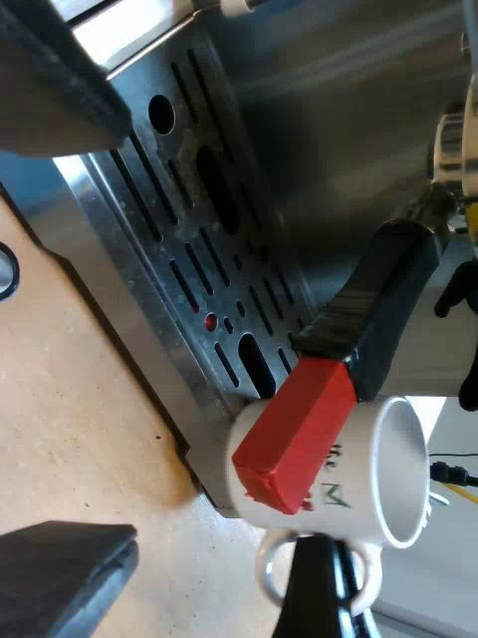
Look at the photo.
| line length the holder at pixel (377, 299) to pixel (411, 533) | 7 inches |
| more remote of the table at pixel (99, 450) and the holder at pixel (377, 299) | the table |
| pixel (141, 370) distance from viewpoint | 14 inches |
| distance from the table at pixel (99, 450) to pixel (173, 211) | 6 inches |
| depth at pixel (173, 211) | 13 inches |
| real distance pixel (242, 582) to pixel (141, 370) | 9 inches |
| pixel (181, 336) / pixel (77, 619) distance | 10 inches |
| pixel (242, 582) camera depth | 19 inches |
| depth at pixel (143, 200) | 12 inches |
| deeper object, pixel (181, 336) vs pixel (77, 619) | pixel (181, 336) |
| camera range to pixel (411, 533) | 13 inches |
